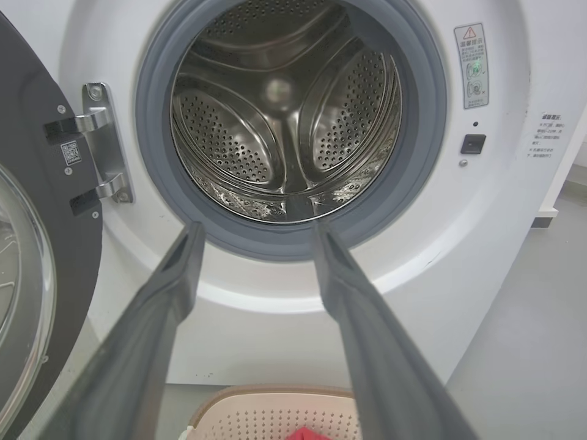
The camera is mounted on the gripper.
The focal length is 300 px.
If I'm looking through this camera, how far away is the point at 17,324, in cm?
22.2 cm
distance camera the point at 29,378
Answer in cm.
19.6 cm
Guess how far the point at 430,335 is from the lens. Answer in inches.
19.6 in
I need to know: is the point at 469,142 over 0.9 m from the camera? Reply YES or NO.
NO
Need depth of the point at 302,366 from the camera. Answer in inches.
20.9 in
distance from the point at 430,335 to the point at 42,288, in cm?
51.1 cm
